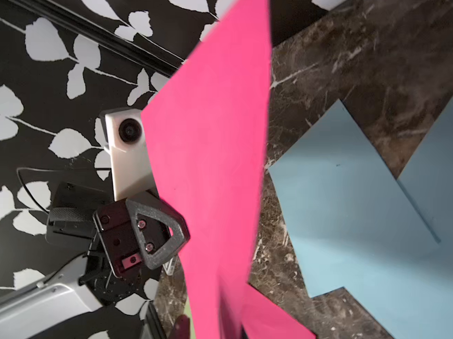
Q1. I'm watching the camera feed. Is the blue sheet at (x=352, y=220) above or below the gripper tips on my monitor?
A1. above

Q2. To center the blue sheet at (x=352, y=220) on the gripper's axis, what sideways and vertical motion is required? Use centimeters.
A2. 17.3 right / 6.6 down

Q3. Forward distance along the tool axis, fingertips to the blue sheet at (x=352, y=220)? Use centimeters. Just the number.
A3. 17.0

